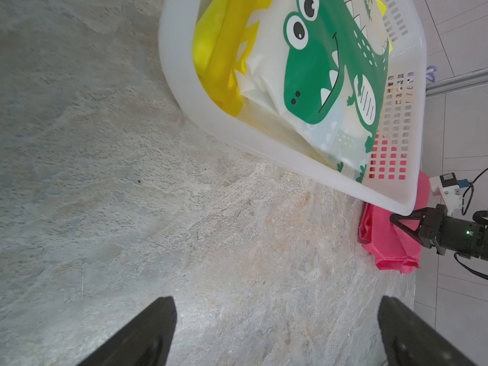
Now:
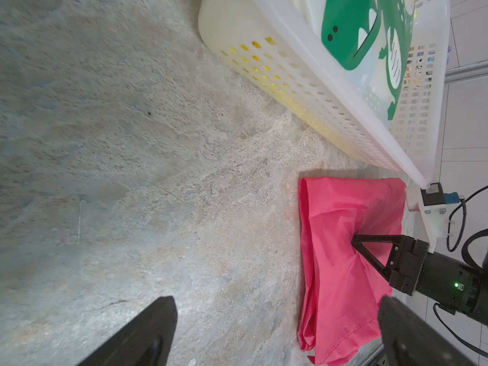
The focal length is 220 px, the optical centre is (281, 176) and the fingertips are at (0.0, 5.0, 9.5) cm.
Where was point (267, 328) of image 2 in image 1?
[258, 355]
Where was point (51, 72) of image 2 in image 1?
[58, 165]
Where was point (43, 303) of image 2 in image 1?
[54, 351]
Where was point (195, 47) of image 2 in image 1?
[178, 117]
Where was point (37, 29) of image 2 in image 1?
[46, 134]
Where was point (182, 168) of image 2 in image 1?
[170, 221]
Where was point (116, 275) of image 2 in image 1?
[114, 321]
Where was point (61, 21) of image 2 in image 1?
[64, 124]
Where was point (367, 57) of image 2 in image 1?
[333, 108]
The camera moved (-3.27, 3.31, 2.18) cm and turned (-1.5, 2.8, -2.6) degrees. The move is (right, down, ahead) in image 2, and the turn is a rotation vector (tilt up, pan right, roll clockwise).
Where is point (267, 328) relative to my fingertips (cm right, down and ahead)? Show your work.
In image 1: (258, 355)
Lens distortion: small
With the camera's turn undone = (258, 355) rotated by (1.5, -2.8, 2.6) degrees = (240, 345)
Disparity in x = 240 - 267 = -27 px
Pixels from centre = 240 - 281 = -41 px
Depth = (focal length * move right - pixels from centre * move ahead) / disparity = (220 * (-3.27) - (-41) * 2.18) / (-27) = (-719.4 - (-89.38)) / (-27) = -630.02 / (-27) = 23.3 cm
Right of the camera: about -1.4 cm
Down from the camera: about 15.1 cm
Offset = (right, down, depth) - fingertips = (-1.4, 15.1, 23.3) - (0.0, 5.0, 9.5) = (-1.4, 10.1, 13.8) cm
Between the fingers? no
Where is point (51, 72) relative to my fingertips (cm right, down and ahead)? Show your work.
In image 1: (58, 165)
Lens distortion: small
With the camera's turn undone = (58, 165) rotated by (1.5, -2.8, 2.6) degrees = (35, 148)
Disparity in y = 148 - 72 = 76 px
Pixels from centre = 148 - 176 = -28 px
Depth = (focal length * move down - pixels from centre * move ahead) / disparity = (220 * 3.31 - (-28) * 2.18) / 76 = (728.2 - (-61.04)) / 76 = 789.24 / 76 = 10.4 cm
Right of the camera: about -10.9 cm
Down from the camera: about -4.6 cm
Offset = (right, down, depth) - fingertips = (-10.9, -4.6, 10.4) - (0.0, 5.0, 9.5) = (-10.9, -9.6, 0.9) cm
Between the fingers? no
